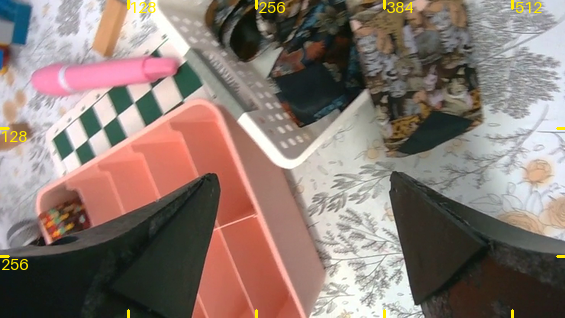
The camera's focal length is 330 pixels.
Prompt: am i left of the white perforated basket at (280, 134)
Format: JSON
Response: {"value": false}

